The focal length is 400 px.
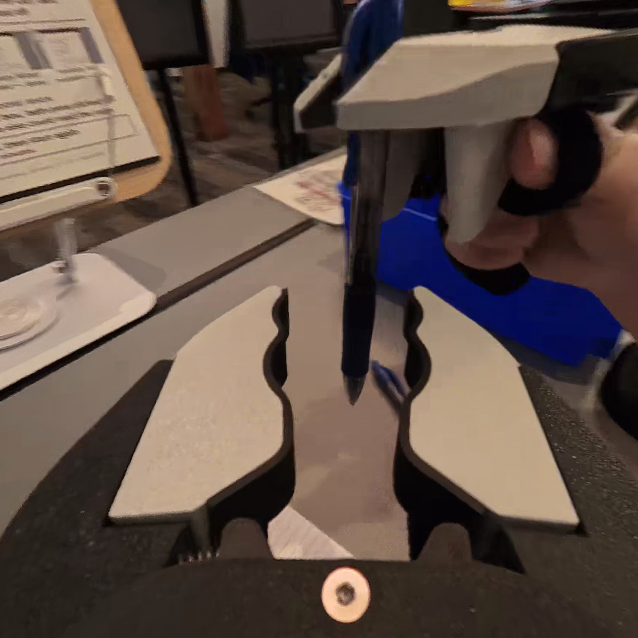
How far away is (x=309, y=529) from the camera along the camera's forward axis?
258mm

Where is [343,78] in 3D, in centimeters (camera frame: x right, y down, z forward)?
(0.7, -6.0, 9.9)

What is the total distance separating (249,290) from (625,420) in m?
0.371

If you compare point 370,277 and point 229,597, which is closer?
point 229,597

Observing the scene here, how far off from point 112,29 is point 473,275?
1.136 ft

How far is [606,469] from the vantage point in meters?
0.066

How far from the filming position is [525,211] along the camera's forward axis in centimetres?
13.0

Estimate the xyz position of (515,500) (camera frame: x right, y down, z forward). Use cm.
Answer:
(3.3, 2.9, 6.3)

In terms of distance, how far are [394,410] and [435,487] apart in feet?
0.864

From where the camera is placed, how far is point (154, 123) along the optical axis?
14.18 inches

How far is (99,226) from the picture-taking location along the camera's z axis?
210.8 cm

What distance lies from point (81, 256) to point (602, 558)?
0.569 m

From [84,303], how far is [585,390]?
1.613ft

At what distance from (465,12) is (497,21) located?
4289 millimetres

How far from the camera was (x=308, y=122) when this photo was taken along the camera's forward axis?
0.338 ft

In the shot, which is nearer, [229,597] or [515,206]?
[229,597]

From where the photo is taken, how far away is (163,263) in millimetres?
500

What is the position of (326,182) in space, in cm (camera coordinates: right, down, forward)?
(1.9, -23.0, 67.0)

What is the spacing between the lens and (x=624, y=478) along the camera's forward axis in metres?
0.064

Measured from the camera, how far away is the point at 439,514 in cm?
6.9
